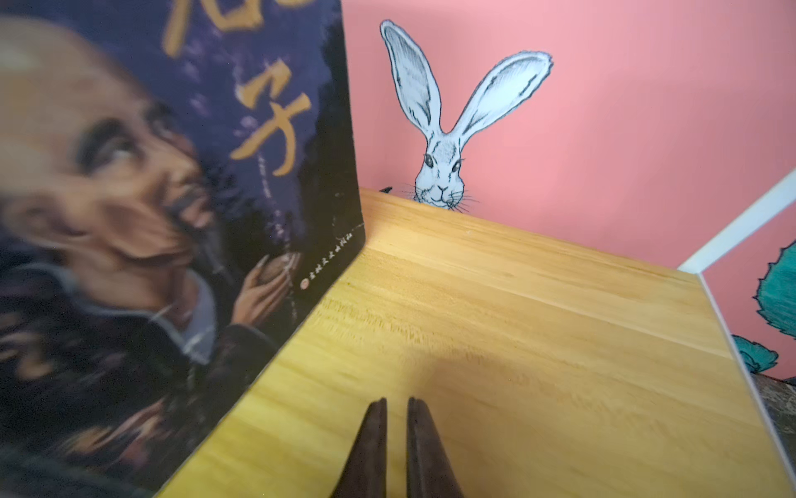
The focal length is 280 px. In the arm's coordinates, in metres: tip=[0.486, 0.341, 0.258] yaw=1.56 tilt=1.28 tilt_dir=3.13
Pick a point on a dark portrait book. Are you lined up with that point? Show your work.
Dark portrait book: pixel (183, 230)
Spot straight below the gripper: (389, 441)
Offset right in the picture ≈ -0.064 m
Offset up in the picture ≈ 0.033 m
Picture right, in the arm's axes = (cos(yaw), sin(yaw)) = (cos(1.56), sin(1.56)) = (0.011, 1.000)
Picture up, in the arm's axes = (-sin(yaw), cos(yaw)) = (-1.000, 0.011)
Move = offset right × picture right + offset up × picture up = -0.064 × (0.011, 1.000) + 0.033 × (-1.000, 0.011) = (-0.034, -0.064) m
Goal = tip + move = (0.486, 0.341) + (-0.034, -0.064) = (0.452, 0.277) m
Distance to move = √((-0.034)² + (-0.064)²) = 0.072 m
Lined up (within 0.02 m)? 0.072 ≥ 0.02, so no
